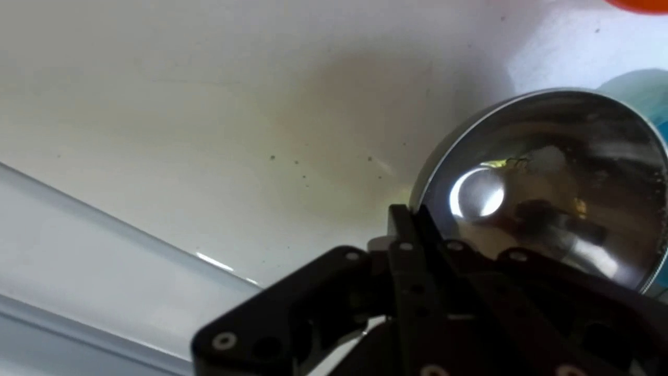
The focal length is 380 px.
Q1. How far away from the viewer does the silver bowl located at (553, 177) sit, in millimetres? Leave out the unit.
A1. 187

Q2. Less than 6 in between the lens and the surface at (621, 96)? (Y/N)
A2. N

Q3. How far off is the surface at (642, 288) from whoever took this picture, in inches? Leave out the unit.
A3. 6.8

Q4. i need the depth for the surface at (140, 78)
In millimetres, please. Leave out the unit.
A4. 198

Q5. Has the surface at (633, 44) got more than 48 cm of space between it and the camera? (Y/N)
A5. N

